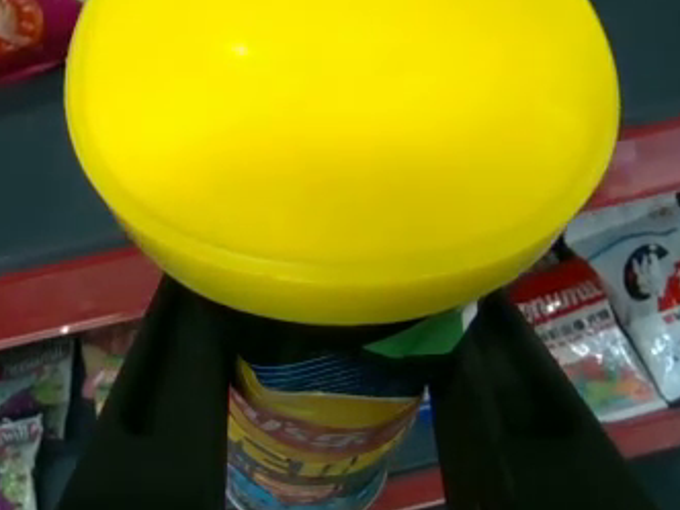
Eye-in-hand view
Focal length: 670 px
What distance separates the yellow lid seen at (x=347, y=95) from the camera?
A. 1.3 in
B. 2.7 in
B
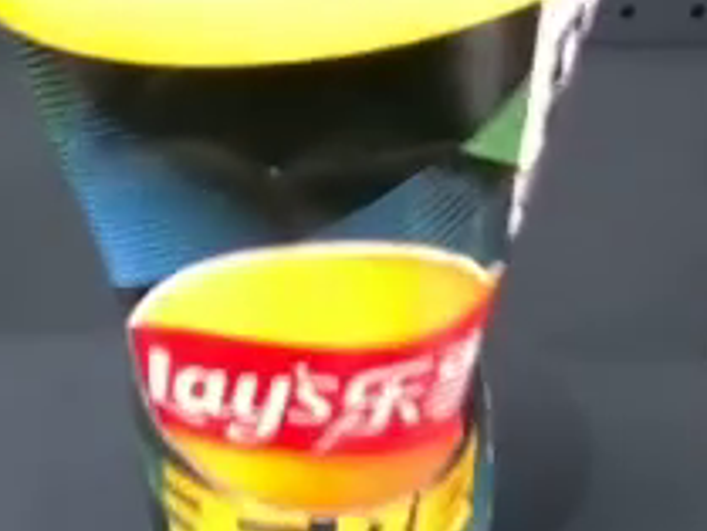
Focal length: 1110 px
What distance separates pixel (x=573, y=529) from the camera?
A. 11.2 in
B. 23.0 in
A
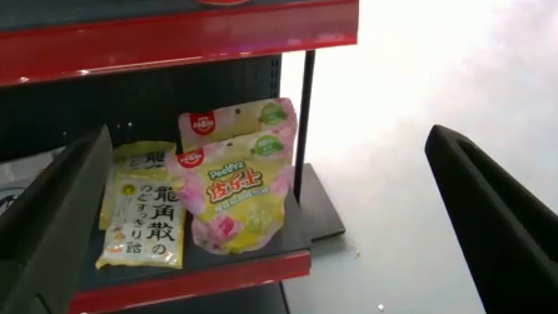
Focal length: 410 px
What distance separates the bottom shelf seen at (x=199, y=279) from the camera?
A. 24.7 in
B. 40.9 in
A
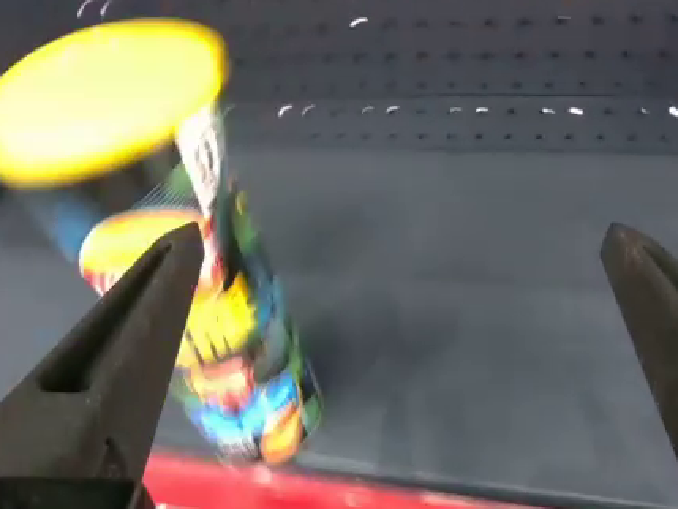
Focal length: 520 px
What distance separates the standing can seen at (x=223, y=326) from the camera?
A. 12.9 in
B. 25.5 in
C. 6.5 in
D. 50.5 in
C
